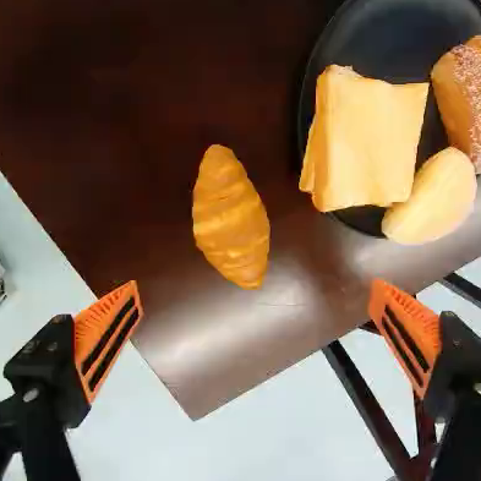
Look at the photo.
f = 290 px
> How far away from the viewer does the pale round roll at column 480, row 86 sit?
26.5 centimetres
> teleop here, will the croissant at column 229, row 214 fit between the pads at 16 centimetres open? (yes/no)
Yes
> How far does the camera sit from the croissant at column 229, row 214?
24.4 centimetres
